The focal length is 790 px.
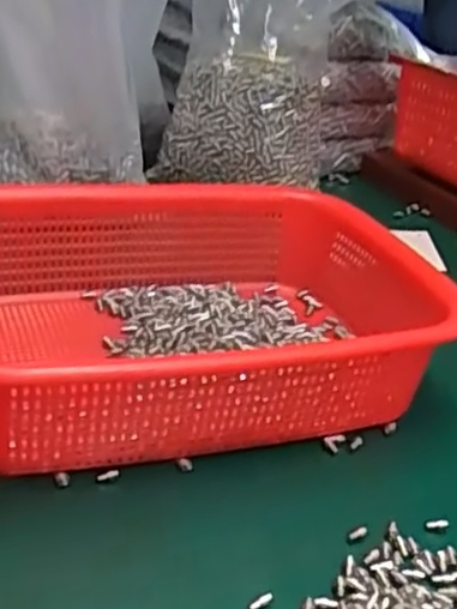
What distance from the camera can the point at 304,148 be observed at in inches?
26.57

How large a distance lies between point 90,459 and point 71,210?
188mm

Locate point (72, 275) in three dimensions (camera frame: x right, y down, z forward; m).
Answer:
(-0.101, -0.019, 0.511)

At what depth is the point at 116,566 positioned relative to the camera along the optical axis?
1.226ft

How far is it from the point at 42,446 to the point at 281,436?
0.120 metres

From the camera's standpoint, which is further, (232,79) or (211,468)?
(232,79)

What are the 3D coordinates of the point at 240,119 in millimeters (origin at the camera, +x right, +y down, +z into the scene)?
(10, -154, 658)

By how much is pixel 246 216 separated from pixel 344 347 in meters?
0.200

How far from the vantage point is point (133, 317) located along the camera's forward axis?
0.497 meters

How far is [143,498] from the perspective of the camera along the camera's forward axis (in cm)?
37.7

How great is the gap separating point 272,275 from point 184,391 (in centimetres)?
21.9

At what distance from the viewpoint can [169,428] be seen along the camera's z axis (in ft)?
1.207

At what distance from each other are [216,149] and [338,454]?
0.342 metres

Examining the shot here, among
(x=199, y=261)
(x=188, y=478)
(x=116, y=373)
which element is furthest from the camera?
(x=199, y=261)

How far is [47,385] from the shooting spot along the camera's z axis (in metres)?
0.326

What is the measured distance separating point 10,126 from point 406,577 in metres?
0.449

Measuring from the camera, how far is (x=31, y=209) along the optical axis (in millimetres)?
486

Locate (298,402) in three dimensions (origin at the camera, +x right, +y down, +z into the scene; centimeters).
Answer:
(3.4, 4.8, 38.6)

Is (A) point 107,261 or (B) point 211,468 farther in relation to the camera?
(A) point 107,261

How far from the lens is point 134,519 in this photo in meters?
0.374

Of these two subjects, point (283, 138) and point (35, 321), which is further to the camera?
point (283, 138)

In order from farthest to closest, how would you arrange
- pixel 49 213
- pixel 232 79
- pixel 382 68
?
pixel 382 68 → pixel 232 79 → pixel 49 213

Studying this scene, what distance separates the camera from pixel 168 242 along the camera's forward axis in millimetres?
529
